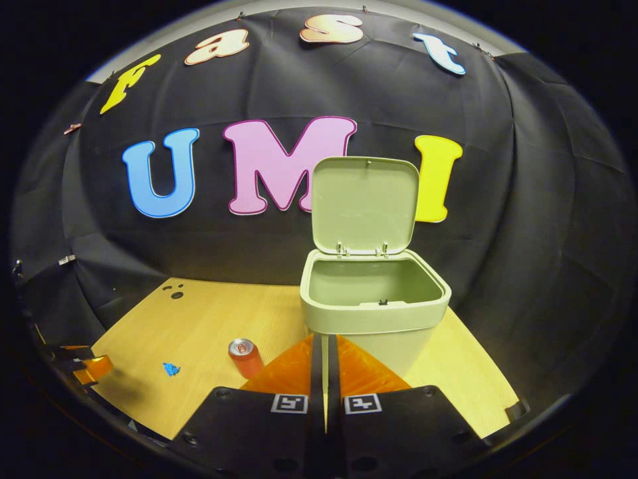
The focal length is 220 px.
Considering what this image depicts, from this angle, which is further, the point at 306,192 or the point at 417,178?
the point at 306,192

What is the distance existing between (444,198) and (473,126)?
12.03 inches

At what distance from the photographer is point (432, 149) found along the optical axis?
49.1 cm

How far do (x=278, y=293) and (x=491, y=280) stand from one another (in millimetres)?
812

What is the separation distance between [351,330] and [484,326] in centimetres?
76.5

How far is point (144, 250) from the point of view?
654mm

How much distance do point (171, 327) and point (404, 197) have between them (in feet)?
2.436

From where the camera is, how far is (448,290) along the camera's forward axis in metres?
0.235

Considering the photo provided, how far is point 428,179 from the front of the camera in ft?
1.759

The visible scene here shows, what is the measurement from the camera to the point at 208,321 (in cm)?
54.8

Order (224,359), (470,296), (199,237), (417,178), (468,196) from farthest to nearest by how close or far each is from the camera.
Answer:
(470,296), (199,237), (468,196), (224,359), (417,178)

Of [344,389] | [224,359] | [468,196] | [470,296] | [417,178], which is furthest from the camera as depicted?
[470,296]

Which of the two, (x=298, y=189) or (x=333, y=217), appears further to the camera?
(x=298, y=189)

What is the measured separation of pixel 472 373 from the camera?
0.978 feet

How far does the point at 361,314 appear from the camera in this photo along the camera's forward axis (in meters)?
0.223

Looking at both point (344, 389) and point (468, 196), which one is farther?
point (468, 196)

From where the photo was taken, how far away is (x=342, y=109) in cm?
45.9

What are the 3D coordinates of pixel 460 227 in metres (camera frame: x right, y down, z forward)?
(0.472, -0.049, 0.604)

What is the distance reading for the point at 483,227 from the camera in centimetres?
59.9

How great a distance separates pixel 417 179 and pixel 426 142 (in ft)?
0.848

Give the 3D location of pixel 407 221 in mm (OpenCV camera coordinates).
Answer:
(166, -40, 380)

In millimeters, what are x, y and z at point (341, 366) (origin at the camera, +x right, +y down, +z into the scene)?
(13, 81, 100)

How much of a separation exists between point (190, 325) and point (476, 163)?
1059 mm
